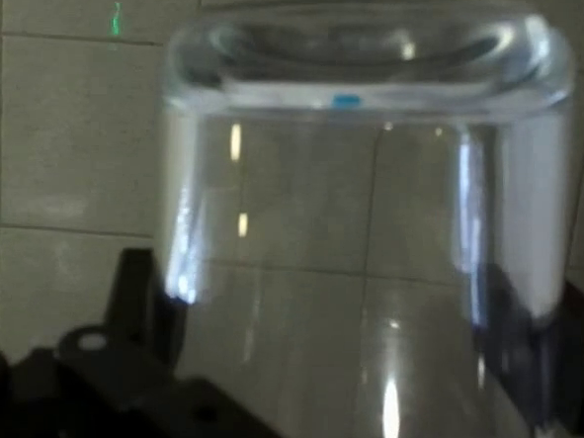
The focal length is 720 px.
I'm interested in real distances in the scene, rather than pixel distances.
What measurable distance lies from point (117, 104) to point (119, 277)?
26.9cm

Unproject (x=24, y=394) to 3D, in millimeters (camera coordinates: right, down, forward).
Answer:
(-42, 27, 109)

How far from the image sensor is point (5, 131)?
0.389 meters

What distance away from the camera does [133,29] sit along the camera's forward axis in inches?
15.15

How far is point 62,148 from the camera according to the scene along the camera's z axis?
1.291ft

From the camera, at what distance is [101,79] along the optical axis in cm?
38.8

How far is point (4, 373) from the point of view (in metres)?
0.105

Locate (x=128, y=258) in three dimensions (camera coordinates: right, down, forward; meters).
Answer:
(-0.034, 0.008, 0.149)

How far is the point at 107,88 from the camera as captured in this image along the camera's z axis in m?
0.389

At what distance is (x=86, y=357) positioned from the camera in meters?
0.111

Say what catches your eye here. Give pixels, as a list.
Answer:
- glass (363,191)

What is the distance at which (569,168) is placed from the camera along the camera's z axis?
0.425 metres

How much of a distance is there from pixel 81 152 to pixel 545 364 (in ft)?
0.998
